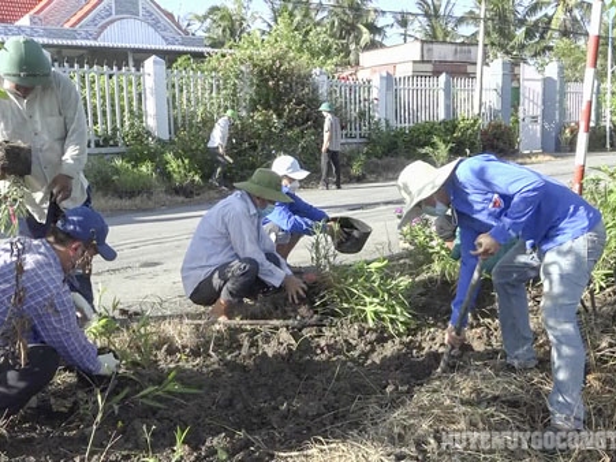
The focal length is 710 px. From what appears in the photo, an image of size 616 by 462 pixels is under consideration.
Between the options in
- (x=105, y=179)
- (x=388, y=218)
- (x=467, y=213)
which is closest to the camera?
(x=467, y=213)

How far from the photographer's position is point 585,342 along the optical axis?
3753 millimetres

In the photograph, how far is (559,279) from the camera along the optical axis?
3.05m

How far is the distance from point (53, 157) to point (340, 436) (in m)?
2.15

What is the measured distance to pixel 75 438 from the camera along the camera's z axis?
2.71 metres

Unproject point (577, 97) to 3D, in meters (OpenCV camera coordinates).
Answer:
(9.07, -4.50, 24.21)

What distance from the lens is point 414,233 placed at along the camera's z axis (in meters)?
5.04

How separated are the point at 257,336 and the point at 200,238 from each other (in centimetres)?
78

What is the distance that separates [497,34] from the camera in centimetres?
4159

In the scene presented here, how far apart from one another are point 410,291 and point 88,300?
6.26 feet

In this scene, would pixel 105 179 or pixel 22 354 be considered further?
pixel 105 179

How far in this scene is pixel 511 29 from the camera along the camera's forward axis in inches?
1634

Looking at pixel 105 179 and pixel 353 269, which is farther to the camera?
pixel 105 179

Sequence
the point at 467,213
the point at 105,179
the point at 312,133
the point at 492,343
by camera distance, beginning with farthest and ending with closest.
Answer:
the point at 312,133 > the point at 105,179 > the point at 492,343 > the point at 467,213

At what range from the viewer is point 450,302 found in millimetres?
4530

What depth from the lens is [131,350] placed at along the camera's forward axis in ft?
11.5

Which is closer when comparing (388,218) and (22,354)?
(22,354)

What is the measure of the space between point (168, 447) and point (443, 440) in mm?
1084

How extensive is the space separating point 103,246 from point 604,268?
314 cm

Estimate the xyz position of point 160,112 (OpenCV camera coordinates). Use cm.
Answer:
(-279, -223, 1323)

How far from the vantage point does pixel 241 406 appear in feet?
10.1

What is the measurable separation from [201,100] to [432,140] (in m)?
6.09

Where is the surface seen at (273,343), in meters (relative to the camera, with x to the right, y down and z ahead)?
(-0.18, 0.60, 3.72)
